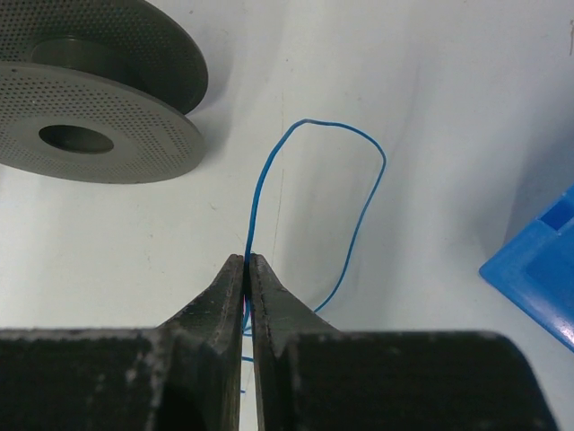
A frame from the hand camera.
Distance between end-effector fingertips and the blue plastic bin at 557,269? 0.206 m
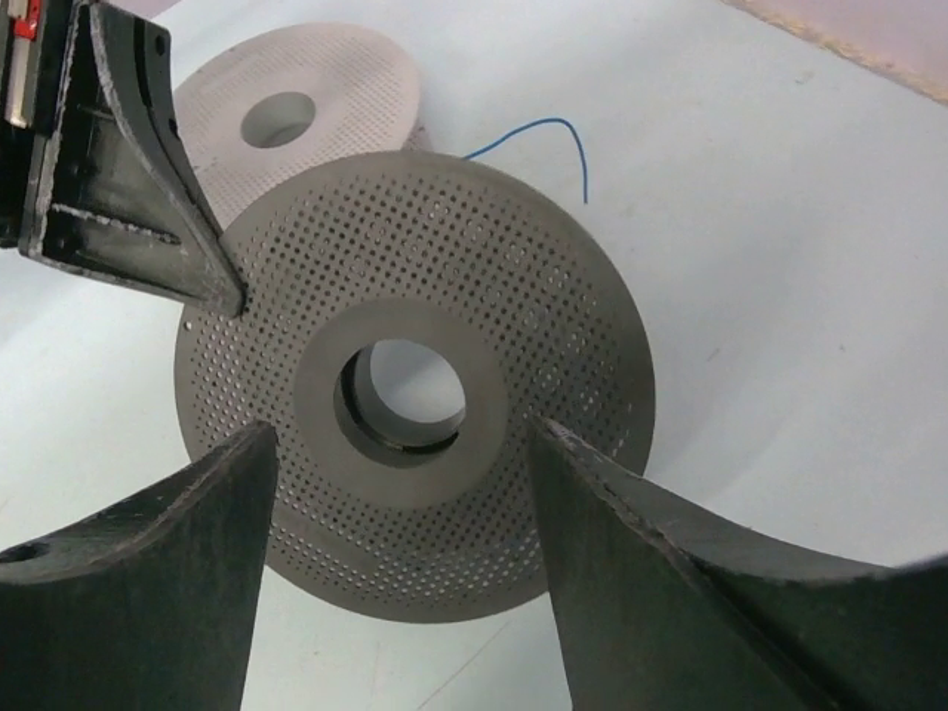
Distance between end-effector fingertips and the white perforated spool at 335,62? 0.378 m
